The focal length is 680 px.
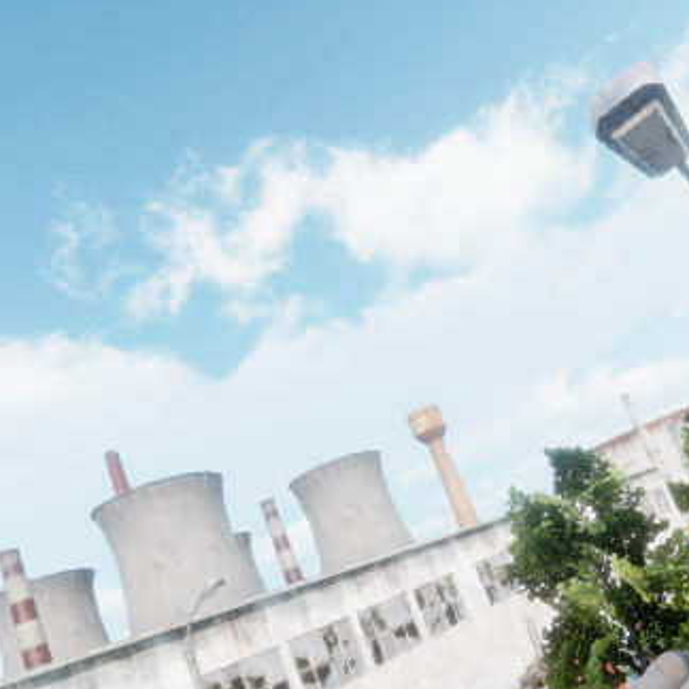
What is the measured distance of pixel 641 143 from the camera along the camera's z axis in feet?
14.7

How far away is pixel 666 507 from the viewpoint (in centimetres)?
5979

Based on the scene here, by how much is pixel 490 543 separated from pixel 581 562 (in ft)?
89.0

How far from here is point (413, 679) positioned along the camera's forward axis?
29529mm

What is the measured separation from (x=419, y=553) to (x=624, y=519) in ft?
76.6

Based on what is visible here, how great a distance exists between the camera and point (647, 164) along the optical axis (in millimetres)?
4664

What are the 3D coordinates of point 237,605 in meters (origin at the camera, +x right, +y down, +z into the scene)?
(-3.96, 10.11, 25.68)

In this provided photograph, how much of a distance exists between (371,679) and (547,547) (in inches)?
763

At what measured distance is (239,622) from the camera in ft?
84.7

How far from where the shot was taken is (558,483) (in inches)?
493

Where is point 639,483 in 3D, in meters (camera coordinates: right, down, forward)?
(26.92, 12.84, 57.54)

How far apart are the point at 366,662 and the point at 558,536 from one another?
19225 millimetres

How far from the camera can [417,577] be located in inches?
1308

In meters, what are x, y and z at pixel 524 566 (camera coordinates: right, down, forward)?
(3.60, 4.46, 12.67)

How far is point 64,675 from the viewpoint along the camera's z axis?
21283mm

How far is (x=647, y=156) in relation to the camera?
4.59 metres
